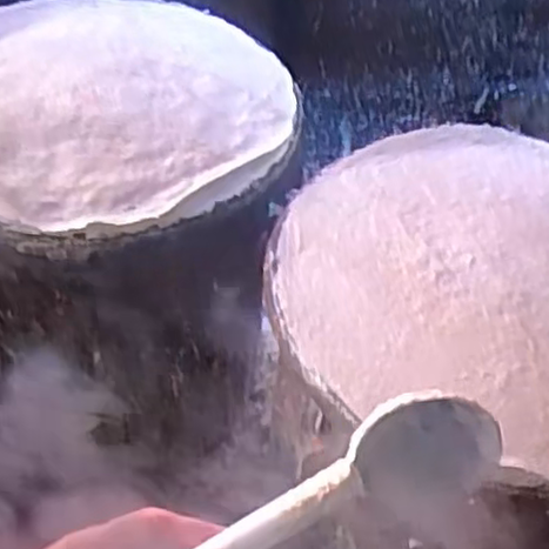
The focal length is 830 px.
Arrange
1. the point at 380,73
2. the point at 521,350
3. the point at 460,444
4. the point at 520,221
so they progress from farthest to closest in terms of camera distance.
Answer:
the point at 380,73, the point at 520,221, the point at 521,350, the point at 460,444

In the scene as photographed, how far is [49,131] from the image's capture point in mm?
769

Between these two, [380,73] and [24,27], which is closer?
[24,27]

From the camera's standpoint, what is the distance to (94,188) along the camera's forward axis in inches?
28.87

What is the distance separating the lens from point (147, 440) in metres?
0.816

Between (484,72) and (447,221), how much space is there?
105.4 centimetres

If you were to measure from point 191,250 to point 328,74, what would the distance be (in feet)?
3.966

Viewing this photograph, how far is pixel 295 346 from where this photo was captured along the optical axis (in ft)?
2.103

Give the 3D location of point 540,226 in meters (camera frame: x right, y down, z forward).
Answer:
(0.234, -0.042, 0.737)

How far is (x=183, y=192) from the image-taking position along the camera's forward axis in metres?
0.742

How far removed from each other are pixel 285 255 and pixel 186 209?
0.099m

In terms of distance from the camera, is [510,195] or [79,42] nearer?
[510,195]

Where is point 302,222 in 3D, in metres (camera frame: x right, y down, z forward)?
(0.025, -0.045, 0.725)

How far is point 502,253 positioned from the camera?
2.316ft

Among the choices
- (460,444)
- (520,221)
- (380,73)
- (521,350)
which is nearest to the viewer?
(460,444)

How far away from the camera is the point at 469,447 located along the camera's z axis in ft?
1.645

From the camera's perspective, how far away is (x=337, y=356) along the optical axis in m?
0.639

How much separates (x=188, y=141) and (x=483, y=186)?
0.907 feet

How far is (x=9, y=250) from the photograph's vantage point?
0.729 m

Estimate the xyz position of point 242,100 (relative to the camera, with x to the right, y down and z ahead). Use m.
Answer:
(-0.032, -0.175, 0.844)

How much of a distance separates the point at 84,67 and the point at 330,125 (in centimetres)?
111.1

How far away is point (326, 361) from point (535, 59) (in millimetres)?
1152
